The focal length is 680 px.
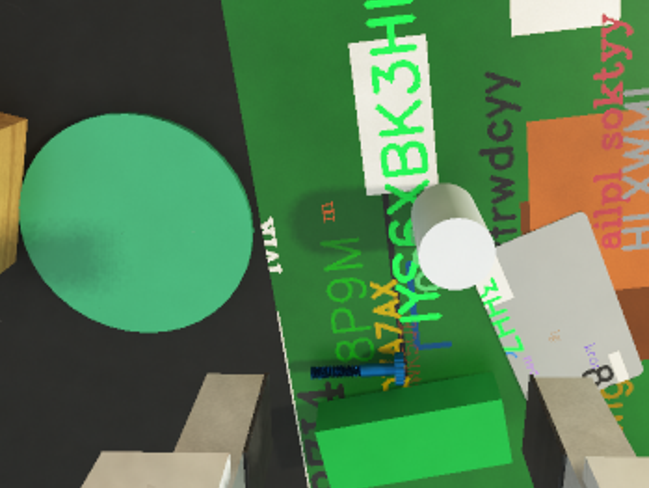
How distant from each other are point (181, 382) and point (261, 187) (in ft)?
0.34

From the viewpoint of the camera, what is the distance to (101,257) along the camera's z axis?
296 mm

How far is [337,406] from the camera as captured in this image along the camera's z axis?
1.029ft

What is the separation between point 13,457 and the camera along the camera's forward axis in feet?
1.12

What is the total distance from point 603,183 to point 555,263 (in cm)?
3.9

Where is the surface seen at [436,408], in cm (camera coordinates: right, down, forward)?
(4.8, 7.1, 29.4)

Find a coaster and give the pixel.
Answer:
[136,222]

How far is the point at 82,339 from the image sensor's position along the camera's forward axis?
31.5 cm

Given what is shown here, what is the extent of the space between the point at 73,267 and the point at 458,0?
192 mm

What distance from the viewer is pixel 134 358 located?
31.7 cm

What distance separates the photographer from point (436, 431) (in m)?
0.30

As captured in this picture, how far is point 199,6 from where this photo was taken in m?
0.26

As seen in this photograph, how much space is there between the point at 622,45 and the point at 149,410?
0.26m

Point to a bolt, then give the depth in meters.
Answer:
(363, 369), 0.302 meters

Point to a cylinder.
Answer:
(450, 237)

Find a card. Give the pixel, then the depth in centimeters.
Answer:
(558,306), 29.5 centimeters

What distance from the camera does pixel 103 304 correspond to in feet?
1.00

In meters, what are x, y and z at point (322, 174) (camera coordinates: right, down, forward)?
(-0.001, -0.029, 0.281)

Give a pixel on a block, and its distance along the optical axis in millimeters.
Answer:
(413, 433), 297 millimeters
